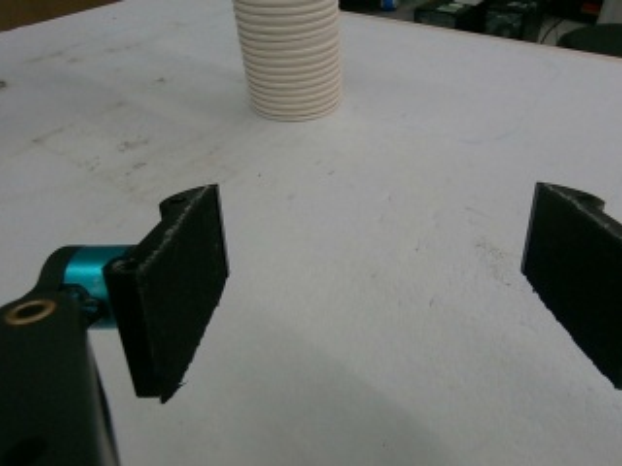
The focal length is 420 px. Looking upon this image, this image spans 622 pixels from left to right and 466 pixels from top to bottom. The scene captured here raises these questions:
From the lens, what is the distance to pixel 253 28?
0.907 feet

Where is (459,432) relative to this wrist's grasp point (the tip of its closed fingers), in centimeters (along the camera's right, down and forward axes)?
(3.3, 6.1, 2.8)

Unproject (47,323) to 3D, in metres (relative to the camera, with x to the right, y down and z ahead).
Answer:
(-0.040, 0.014, 0.068)

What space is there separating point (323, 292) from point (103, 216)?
138mm

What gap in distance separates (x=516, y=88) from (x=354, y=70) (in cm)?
13.7

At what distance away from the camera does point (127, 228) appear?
0.236 meters

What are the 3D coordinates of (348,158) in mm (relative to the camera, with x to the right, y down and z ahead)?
(25, -48, 270)

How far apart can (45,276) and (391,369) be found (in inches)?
4.66

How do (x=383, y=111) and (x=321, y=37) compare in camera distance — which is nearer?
(x=321, y=37)

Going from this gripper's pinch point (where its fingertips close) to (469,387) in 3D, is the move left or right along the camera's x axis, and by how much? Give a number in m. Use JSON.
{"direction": "right", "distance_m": 0.041}

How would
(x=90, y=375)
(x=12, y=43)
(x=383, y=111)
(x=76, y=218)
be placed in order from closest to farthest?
(x=90, y=375), (x=76, y=218), (x=383, y=111), (x=12, y=43)

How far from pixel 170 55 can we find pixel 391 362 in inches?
15.73

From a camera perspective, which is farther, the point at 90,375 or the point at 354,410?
the point at 354,410

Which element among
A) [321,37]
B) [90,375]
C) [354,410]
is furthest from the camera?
[321,37]

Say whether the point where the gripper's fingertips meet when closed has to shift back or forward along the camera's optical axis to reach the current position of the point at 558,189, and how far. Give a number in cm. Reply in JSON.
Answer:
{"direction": "back", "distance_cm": 1.7}

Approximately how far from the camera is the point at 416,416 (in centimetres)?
14.4

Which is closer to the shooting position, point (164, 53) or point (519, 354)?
point (519, 354)

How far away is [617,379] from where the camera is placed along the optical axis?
0.075m

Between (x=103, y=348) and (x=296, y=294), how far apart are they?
81 mm

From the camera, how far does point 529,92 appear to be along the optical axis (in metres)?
0.319

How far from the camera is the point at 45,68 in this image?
0.432 m

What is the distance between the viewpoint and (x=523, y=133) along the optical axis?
10.82 inches

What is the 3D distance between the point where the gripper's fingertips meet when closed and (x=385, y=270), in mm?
86

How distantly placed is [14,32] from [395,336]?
601 millimetres

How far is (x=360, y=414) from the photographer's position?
0.483 ft

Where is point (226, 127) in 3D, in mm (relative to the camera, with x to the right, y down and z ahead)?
(-61, -77, 313)

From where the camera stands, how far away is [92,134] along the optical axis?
32.1 cm
